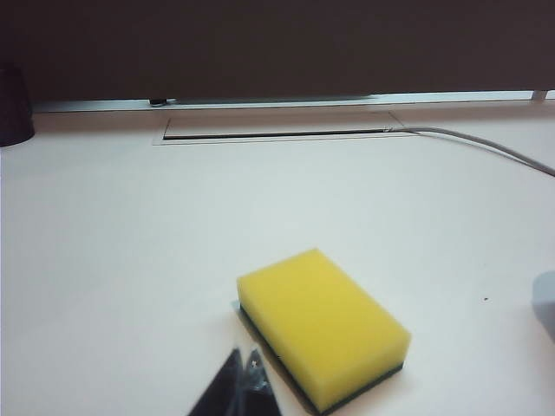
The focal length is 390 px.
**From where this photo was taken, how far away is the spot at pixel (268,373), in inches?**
10.1

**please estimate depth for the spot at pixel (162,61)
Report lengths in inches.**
24.9

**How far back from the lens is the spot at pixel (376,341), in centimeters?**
24.0

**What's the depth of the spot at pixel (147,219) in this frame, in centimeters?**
40.4

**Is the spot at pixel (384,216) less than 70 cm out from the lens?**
yes

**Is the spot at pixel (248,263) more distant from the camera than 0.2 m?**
yes

